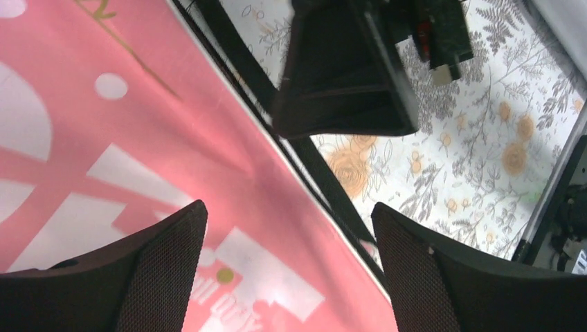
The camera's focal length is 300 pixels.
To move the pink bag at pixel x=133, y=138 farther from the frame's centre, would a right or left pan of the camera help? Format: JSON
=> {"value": "right"}
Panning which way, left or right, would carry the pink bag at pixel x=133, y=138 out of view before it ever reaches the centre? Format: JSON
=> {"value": "right"}
